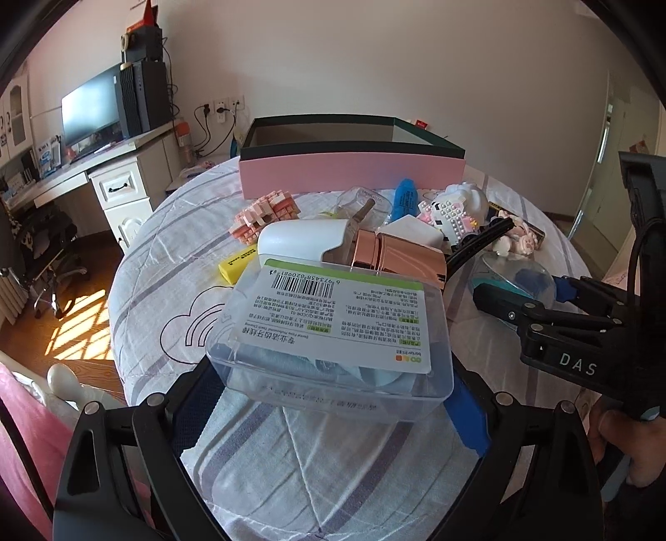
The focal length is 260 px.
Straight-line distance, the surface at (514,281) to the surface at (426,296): 118 mm.
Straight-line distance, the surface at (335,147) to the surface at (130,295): 239 mm.
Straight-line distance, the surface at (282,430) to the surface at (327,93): 1482 mm.
